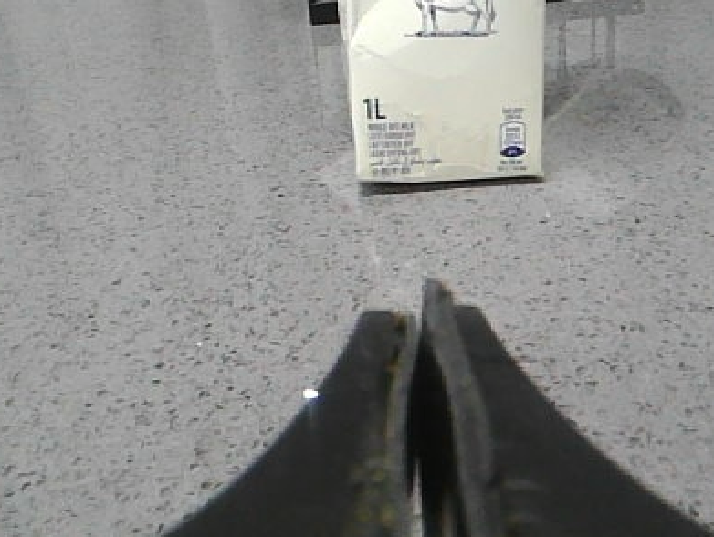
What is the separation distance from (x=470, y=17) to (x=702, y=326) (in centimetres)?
13.2

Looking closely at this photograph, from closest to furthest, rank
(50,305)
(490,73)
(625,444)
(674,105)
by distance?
(625,444) → (50,305) → (490,73) → (674,105)

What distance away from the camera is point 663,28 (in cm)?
51.2

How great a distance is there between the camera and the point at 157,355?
0.885 feet

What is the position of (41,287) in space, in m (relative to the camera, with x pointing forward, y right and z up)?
(0.309, -0.104, -0.006)

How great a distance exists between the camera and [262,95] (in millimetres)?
463

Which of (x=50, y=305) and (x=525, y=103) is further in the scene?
(x=525, y=103)

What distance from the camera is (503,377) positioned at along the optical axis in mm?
93

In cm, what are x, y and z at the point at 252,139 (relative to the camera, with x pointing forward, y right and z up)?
(40.8, -4.7, 5.8)

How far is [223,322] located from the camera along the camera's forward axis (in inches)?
11.02

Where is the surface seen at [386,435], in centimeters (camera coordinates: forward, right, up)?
(8.3, 0.3, -1.5)

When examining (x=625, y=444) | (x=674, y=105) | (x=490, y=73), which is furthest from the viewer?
(x=674, y=105)

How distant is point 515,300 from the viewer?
0.909 ft

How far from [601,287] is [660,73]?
21.1cm

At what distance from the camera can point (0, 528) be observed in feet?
0.719

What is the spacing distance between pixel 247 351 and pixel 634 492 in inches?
7.93

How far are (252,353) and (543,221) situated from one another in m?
0.117

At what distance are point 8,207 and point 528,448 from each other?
328 mm

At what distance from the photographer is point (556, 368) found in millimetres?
247

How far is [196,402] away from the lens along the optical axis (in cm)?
25.0

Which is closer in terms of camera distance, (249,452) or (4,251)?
(249,452)

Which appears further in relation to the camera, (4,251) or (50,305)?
(4,251)
